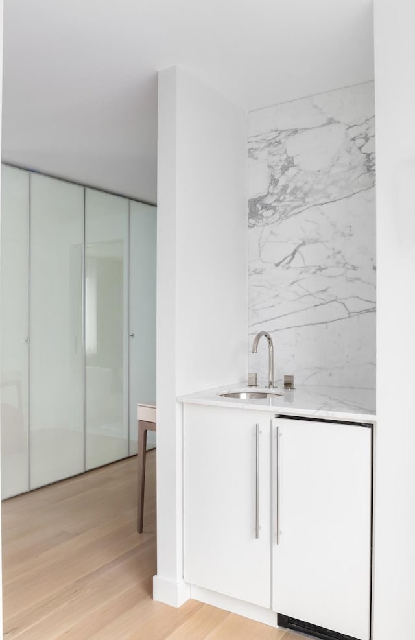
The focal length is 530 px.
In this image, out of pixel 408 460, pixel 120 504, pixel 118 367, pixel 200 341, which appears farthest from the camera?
pixel 118 367

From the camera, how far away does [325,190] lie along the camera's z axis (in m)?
2.77

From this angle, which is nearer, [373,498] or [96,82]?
[373,498]

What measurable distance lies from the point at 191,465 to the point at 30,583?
1042mm

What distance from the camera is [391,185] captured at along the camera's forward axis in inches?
76.4

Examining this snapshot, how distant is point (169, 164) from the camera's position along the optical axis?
245 centimetres

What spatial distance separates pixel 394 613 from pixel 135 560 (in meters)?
1.42

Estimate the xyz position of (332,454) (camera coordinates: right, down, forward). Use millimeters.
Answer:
(490, 529, 2062)

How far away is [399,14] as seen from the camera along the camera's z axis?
193 centimetres

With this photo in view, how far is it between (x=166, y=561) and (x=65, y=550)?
84cm

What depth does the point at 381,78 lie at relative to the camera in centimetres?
196

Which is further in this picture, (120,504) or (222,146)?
(120,504)

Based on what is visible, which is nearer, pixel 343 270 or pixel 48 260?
pixel 343 270

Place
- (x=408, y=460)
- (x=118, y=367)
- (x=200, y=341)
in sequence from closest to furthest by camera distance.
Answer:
(x=408, y=460), (x=200, y=341), (x=118, y=367)

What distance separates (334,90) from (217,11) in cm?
94

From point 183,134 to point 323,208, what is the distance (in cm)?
83

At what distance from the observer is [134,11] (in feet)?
6.65

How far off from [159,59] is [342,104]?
0.98m

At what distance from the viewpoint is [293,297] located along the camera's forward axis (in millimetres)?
2865

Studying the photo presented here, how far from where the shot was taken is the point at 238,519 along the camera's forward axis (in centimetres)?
230

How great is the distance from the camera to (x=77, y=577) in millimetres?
2664

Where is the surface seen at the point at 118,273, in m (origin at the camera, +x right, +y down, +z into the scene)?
(-0.81, -0.43, 4.80)

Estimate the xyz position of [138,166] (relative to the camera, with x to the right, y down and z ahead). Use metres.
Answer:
(-0.53, -1.18, 4.04)
